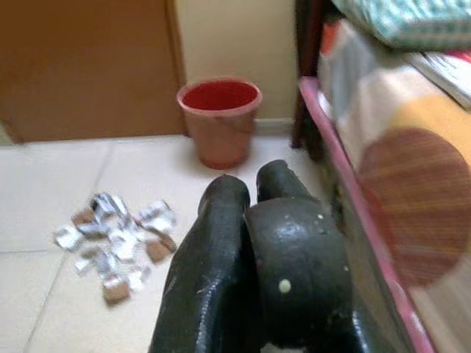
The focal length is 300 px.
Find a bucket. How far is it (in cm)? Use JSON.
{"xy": [219, 118], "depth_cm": 102.0}
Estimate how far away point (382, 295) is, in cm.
57.6
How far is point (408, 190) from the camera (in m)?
0.507
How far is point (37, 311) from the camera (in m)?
0.822
